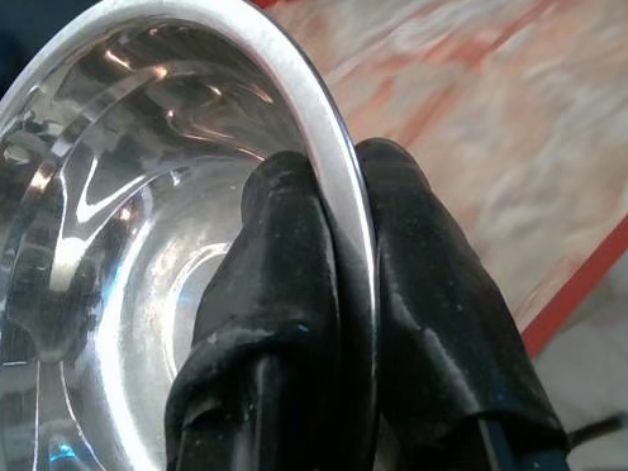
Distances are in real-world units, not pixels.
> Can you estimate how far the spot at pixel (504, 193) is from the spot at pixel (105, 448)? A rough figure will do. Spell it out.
Two hundred seventeen millimetres.
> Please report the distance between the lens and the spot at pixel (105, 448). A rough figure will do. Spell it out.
One hundred forty-seven millimetres.
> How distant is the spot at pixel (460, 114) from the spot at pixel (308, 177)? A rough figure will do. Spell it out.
Two hundred ninety-seven millimetres.
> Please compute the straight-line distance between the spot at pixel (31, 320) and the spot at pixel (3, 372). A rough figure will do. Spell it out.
Seventeen millimetres.
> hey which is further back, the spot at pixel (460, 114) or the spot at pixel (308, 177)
The spot at pixel (460, 114).
